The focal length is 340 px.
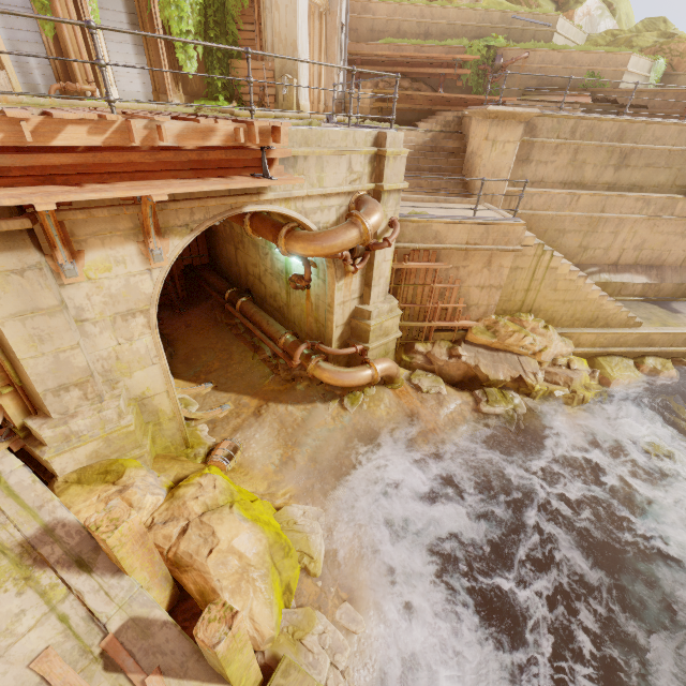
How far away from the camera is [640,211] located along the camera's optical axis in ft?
39.9

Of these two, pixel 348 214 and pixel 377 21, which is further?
pixel 377 21

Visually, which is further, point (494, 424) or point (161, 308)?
point (161, 308)

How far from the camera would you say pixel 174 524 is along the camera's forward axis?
545cm

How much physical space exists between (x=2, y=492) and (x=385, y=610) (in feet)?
20.4

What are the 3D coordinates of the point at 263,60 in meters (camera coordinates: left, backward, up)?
(3.12, -13.41, 11.05)

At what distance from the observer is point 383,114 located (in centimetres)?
1512

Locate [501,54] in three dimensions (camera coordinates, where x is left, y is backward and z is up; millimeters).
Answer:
(-7145, -15500, 13054)

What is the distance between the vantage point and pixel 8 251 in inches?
165

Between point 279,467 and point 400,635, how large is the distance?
3.78 meters

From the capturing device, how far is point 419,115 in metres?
15.0

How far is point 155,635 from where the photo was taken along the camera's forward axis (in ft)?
13.4

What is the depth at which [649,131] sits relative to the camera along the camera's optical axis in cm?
1091

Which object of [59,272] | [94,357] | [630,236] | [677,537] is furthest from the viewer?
[630,236]

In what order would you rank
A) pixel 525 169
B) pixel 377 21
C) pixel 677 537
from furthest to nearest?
pixel 377 21 → pixel 525 169 → pixel 677 537

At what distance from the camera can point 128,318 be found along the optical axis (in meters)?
5.61

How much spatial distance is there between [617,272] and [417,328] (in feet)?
29.2

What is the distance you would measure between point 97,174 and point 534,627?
33.3 ft

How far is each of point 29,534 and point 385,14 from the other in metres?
22.2

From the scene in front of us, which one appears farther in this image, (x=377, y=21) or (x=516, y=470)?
(x=377, y=21)

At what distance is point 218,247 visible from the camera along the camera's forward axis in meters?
13.5

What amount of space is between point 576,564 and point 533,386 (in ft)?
15.4

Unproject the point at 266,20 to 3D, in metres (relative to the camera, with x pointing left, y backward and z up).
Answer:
(2.82, -12.63, 11.86)
